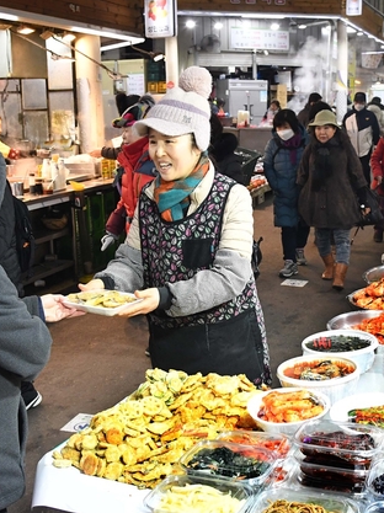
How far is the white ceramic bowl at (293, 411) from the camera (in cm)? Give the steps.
Edge pixels: (246, 409), (329, 409)
Actual size ≈ 29.0 cm
Apparent size = 329 - 246 = 83 px
Focal length ≈ 670 px
Distance = focal length * actual size / apparent size = 670 * 29.0 / 83 = 234.1 cm
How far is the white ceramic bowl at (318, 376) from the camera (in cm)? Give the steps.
Edge pixels: (281, 363), (356, 389)
Actual size ≈ 30.2 cm
Apparent size = sqrt((356 - 281)^2 + (389 - 363)^2) = 79 px
Distance = focal length * actual size / apparent size = 670 * 30.2 / 79 = 256.1 cm
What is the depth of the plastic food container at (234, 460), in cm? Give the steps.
Edge pixels: (184, 455), (273, 469)
Actual size ≈ 27.9 cm
Apparent size = sqrt((273 - 184)^2 + (469 - 455)^2) = 90 px
Distance = focal length * actual size / apparent size = 670 * 27.9 / 90 = 207.7 cm
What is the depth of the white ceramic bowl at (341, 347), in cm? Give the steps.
Edge pixels: (303, 340), (373, 363)
Actual size ≈ 31.4 cm
Apparent size = sqrt((373 - 303)^2 + (363 - 340)^2) = 74 px
Distance = focal length * actual size / apparent size = 670 * 31.4 / 74 = 284.3 cm
